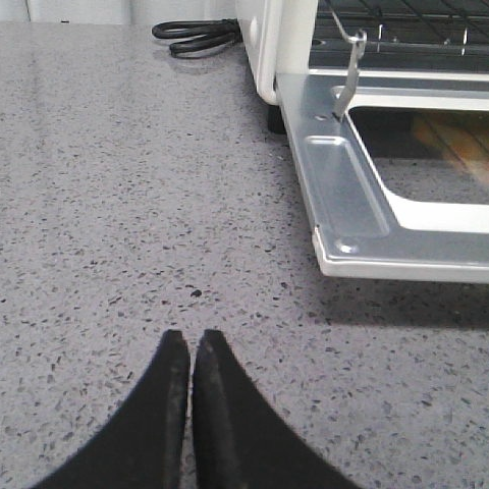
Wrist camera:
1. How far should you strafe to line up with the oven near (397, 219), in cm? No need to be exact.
7 centimetres to the right.
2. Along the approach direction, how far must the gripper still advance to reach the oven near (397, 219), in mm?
Approximately 62 millimetres.
